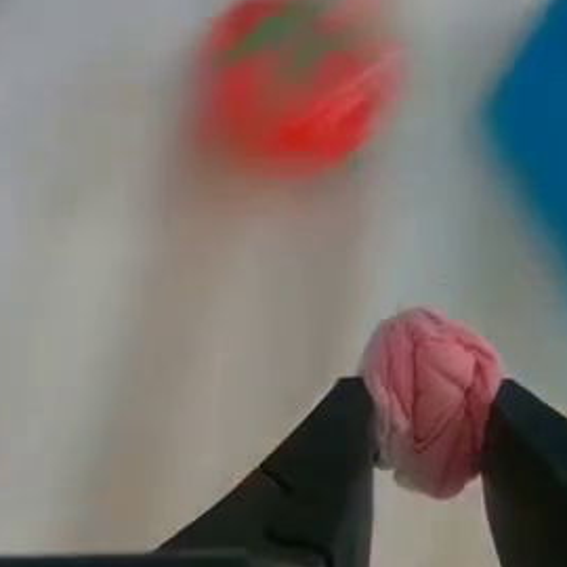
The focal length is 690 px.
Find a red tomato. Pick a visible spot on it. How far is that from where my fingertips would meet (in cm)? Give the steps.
Where the fingertips would meet: at (440, 410), depth ~ 10.9 cm
Red tomato: at (299, 64), depth ~ 18.8 cm
Forward = object depth - fingertip depth = 18.8 - 10.9 = 7.9 cm
Right of the fingertips ~ -3.1 cm
Down from the fingertips ~ -8.1 cm
Straight-line distance = sqrt(forward**2 + right**2 + down**2) = sqrt(7.9**2 + (-3.1)**2 + (-8.1)**2) = 11.7 cm
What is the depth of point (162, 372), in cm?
20.1
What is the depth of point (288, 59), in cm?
18.7
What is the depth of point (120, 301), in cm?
20.1
